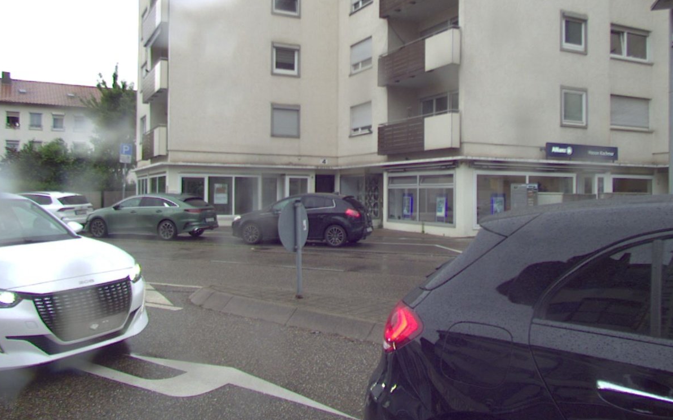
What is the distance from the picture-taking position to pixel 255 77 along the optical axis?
24.9 meters

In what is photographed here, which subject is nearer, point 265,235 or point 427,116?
point 265,235

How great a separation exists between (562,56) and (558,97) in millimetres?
1587

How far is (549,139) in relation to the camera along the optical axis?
2069 centimetres

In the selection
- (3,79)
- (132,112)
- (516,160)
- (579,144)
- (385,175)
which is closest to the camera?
(516,160)

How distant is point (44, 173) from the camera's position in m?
35.4

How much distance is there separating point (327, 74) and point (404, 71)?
15.5 feet

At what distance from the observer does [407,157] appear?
21.8 metres

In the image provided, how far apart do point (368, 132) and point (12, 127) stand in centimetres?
4094

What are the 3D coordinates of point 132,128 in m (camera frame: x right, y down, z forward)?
(-13.63, -5.35, 36.97)

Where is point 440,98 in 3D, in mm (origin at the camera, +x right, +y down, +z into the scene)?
(4215, -4413, 22780)

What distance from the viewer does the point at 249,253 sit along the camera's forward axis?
14.5 m

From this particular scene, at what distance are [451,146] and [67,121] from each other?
150 feet

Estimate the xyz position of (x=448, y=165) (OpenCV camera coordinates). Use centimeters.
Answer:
(381, -150, 1924)

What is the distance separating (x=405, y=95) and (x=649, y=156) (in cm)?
1024

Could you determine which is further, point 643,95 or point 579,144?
point 643,95

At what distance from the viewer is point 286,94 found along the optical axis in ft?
84.0

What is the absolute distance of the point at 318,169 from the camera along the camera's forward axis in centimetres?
2611

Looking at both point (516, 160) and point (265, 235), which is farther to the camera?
point (516, 160)

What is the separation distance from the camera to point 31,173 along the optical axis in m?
35.1

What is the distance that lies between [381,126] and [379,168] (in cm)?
187

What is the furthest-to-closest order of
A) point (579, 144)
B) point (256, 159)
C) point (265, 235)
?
point (256, 159) → point (579, 144) → point (265, 235)

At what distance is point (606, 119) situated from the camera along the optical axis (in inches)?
871
